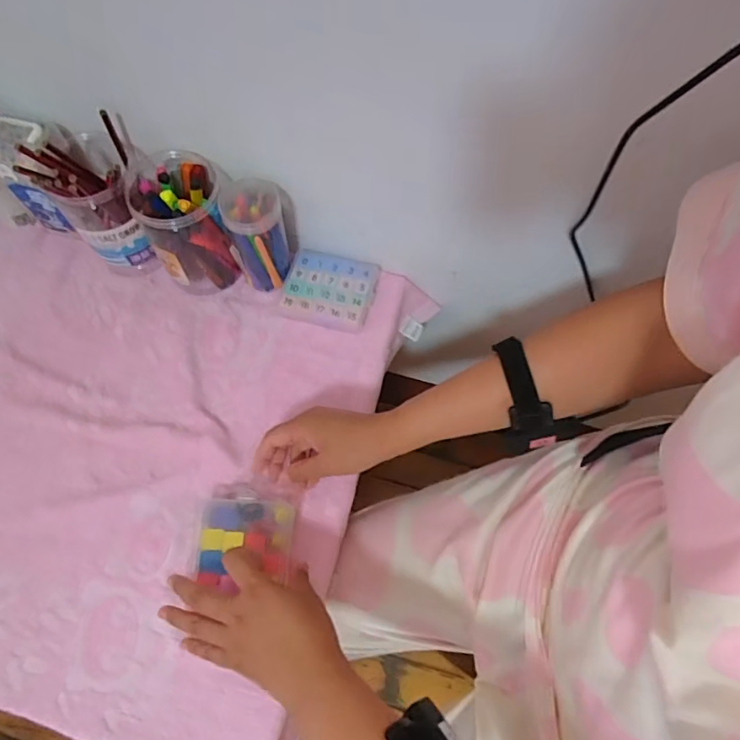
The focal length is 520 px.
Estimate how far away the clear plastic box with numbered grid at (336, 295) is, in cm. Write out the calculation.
Edges: (283, 282), (372, 303)
True span ≈ 11.5 cm
Span in the image = √((372 - 283)² + (303 - 282)²) = 91 px
Depth = focal length · true span / span in the image = 520 · 11.5 / 91 = 65.7 cm
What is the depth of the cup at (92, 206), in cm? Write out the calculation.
Edges: (22, 125), (155, 254)
True span ≈ 22.2 cm
Span in the image = √((155 - 22)² + (254 - 125)²) = 185 px
Depth = focal length · true span / span in the image = 520 · 22.2 / 185 = 62.4 cm
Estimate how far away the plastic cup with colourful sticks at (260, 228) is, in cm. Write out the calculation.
Edges: (244, 178), (269, 291)
True span ≈ 13.9 cm
Span in the image = √((269 - 244)² + (291 - 178)²) = 116 px
Depth = focal length · true span / span in the image = 520 · 13.9 / 116 = 62.3 cm
